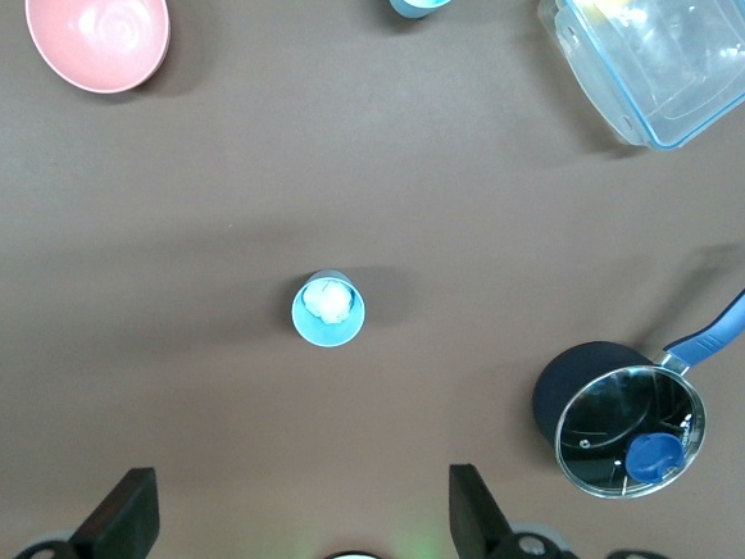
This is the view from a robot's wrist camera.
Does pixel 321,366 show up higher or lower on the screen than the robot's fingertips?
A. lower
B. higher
B
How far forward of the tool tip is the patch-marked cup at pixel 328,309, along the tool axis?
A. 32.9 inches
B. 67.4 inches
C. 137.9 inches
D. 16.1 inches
D
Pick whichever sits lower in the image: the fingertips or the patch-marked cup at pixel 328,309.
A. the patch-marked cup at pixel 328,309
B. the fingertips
B
